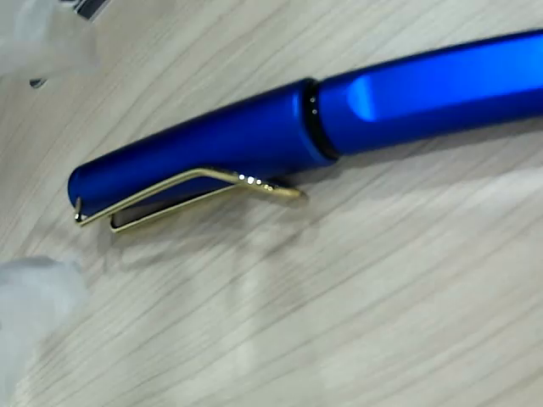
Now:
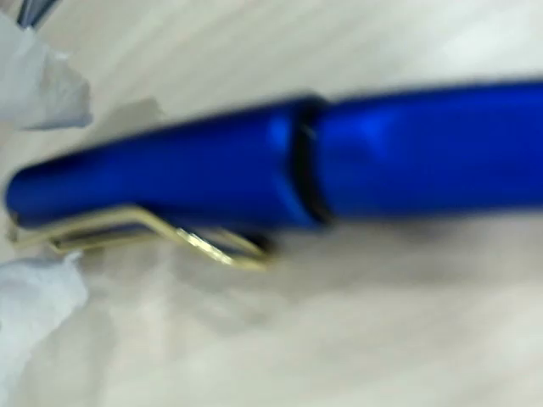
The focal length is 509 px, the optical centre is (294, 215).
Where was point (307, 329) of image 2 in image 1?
[325, 238]
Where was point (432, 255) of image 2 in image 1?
[405, 174]
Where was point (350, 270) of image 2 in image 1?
[351, 194]
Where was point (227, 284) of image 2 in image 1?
[264, 221]
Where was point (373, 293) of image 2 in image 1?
[369, 205]
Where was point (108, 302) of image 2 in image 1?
[163, 258]
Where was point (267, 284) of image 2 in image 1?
[294, 214]
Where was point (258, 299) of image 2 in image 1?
[288, 226]
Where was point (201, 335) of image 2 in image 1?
[246, 262]
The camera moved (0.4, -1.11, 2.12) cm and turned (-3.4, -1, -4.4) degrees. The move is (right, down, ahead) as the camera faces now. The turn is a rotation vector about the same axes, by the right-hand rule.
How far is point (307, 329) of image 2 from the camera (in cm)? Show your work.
Match in image 1: (325, 238)
Lens distortion: small
With the camera's turn undone = (325, 238) rotated by (3.4, 1, 4.4) degrees = (333, 210)
Parallax in y = 210 - 329 = -119 px
Pixels from centre = 210 - 215 = -5 px
Depth = (focal length * move down - pixels from centre * move ahead) / parallax = (509 * (-1.11) - (-5) * 2.12) / (-119) = (-564.99 - (-10.6)) / (-119) = -554.39 / (-119) = 4.7 cm
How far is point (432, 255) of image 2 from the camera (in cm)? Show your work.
Match in image 1: (405, 174)
Lens distortion: small
With the camera's turn undone = (405, 174) rotated by (3.4, 1, 4.4) degrees = (419, 152)
Parallax in y = 152 - 255 = -103 px
Pixels from centre = 152 - 215 = -63 px
Depth = (focal length * move down - pixels from centre * move ahead) / parallax = (509 * (-1.11) - (-63) * 2.12) / (-103) = (-564.99 - (-133.56)) / (-103) = -431.43 / (-103) = 4.2 cm
